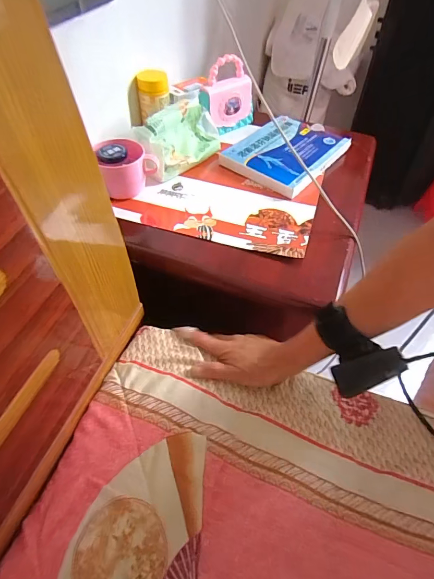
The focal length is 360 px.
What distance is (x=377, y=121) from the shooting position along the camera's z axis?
4.577ft

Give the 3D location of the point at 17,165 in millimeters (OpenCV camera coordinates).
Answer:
(-141, -88, 254)

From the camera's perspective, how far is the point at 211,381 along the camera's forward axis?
0.426 meters

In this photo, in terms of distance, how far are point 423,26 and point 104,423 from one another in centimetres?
152.1

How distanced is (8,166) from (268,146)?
18.98 inches

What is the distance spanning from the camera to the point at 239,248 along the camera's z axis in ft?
1.636

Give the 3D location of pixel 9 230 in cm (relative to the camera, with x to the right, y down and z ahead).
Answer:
(-14.9, -4.2, 25.8)

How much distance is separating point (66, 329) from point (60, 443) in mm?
135

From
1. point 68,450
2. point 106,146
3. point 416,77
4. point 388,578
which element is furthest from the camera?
point 416,77

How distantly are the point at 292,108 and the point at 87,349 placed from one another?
1240mm

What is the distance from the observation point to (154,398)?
412mm

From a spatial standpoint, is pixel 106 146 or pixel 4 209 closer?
pixel 4 209

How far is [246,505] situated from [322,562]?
0.077 m

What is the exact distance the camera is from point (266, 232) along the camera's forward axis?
519 mm

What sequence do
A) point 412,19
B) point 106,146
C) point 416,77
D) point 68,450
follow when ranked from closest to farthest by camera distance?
point 68,450
point 106,146
point 412,19
point 416,77

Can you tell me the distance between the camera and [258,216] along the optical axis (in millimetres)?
544

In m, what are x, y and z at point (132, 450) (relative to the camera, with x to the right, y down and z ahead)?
(-0.089, 0.168, 0.376)

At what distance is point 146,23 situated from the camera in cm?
82.4

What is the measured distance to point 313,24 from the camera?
119.7 cm

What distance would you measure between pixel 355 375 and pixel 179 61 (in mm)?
963

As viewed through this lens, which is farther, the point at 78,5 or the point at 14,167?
the point at 78,5

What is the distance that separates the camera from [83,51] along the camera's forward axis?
2.745ft

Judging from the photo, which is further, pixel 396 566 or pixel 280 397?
pixel 280 397
